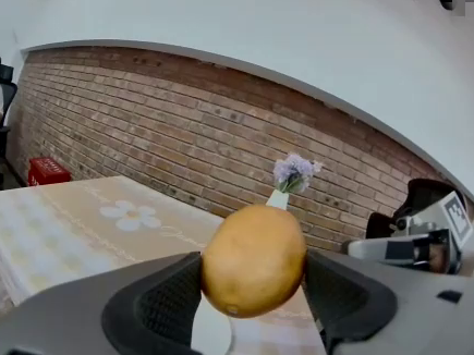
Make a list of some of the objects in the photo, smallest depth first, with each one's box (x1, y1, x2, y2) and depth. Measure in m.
1. purple flower bouquet: [274, 154, 323, 194]; 0.479 m
2. white vase: [266, 189, 289, 210]; 0.506 m

